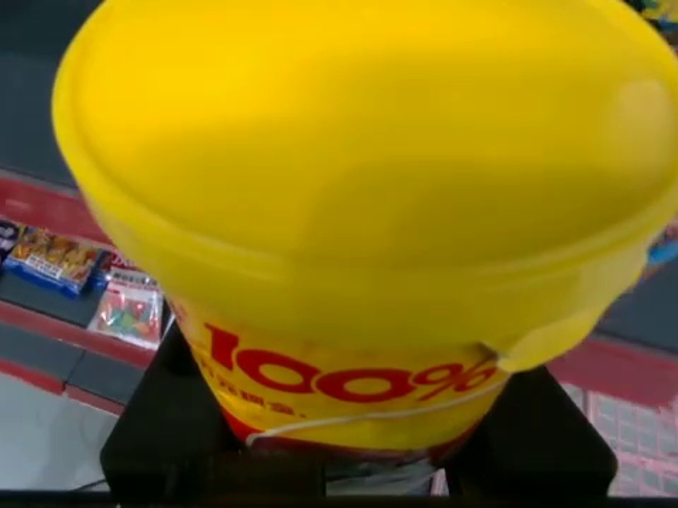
Query: Please tell me the depth of pixel (50, 483) as seen from the camera. Answer in cm. Digits only.
Result: 102.2
Query: Compared to pixel (632, 342), how much farther from the lens is pixel (122, 354)? Answer in cm. Digits only.
Result: 42.6
Query: In this image, which is closer: pixel (58, 28) or pixel (50, 429)?
Result: pixel (58, 28)
Query: Verify: pixel (23, 91) has smaller depth from the camera than pixel (17, 185). (yes/no)
Result: no
Query: Pixel (58, 28) is how far from pixel (122, 354)? Answer in cm. Digits only.
Result: 49.2
Query: Straight-line distance, pixel (17, 185) to pixel (50, 429)? Answer in cm. Digits only.
Result: 95.4
